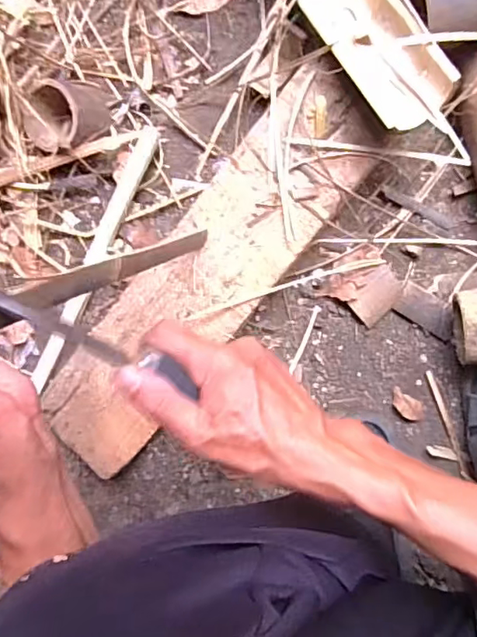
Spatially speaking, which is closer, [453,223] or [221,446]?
[221,446]

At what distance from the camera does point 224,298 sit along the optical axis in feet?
1.896

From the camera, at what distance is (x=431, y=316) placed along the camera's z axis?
1.909ft

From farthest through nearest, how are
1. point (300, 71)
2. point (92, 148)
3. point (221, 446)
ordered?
point (92, 148) → point (300, 71) → point (221, 446)

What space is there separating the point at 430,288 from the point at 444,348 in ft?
0.229

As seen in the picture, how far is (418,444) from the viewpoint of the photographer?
23.89 inches

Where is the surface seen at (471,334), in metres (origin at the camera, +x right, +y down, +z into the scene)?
(0.231, 0.016, 0.510)

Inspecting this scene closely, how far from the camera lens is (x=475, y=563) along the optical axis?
28.6 centimetres

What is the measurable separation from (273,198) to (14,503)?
37.8 cm

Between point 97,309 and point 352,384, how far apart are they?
1.013ft

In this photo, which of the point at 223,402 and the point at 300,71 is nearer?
the point at 223,402

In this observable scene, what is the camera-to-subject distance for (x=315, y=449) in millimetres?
313

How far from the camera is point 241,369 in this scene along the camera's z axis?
320 millimetres

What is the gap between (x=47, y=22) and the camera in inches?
24.96

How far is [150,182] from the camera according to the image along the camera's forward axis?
62.3 cm

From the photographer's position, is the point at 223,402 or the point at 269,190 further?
the point at 269,190

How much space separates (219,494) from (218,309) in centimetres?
22.8

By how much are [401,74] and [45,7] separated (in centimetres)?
39.9

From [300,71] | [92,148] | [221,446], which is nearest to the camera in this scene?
[221,446]

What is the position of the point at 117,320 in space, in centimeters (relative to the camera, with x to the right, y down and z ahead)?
(-12.6, 0.1, 60.2)

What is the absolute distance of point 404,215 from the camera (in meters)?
0.568

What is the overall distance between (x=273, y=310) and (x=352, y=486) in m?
0.331

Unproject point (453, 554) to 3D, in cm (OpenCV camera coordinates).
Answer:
(11.9, 13.0, 29.0)
